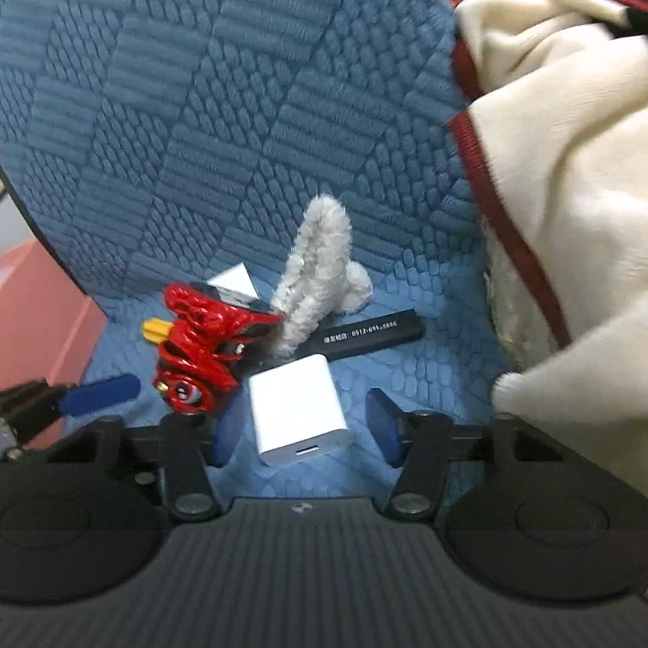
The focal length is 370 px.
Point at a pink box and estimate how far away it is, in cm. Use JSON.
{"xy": [14, 320], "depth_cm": 23.2}
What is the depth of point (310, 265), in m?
0.24
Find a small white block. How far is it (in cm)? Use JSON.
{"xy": [299, 421], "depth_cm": 19.6}
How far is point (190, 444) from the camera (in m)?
0.08
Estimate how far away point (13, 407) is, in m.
0.15
